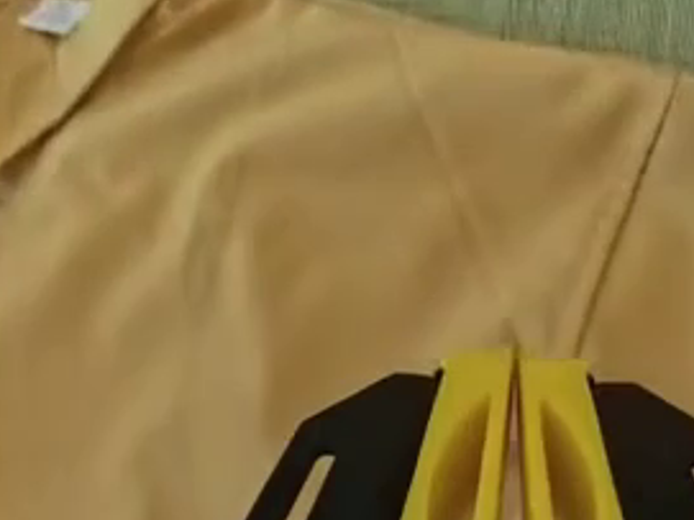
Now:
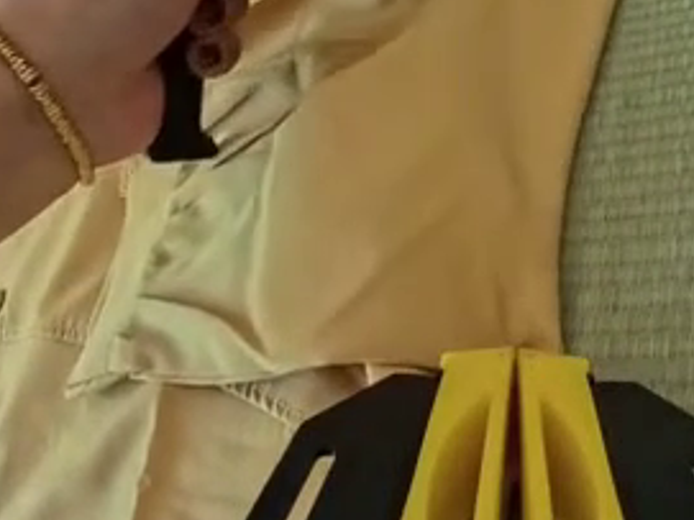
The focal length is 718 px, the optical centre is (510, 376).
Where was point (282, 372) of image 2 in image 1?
out of view
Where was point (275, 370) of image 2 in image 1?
out of view
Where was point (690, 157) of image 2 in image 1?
out of view
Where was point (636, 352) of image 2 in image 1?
out of view
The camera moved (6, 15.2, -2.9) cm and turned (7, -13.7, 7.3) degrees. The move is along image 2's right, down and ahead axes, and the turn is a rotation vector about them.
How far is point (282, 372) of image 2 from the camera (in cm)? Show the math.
Match in image 1: out of view, so can't triangulate
Depth ≈ 22.3 cm
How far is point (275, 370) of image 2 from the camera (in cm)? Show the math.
Match in image 1: out of view, so can't triangulate
Depth ≈ 22.3 cm
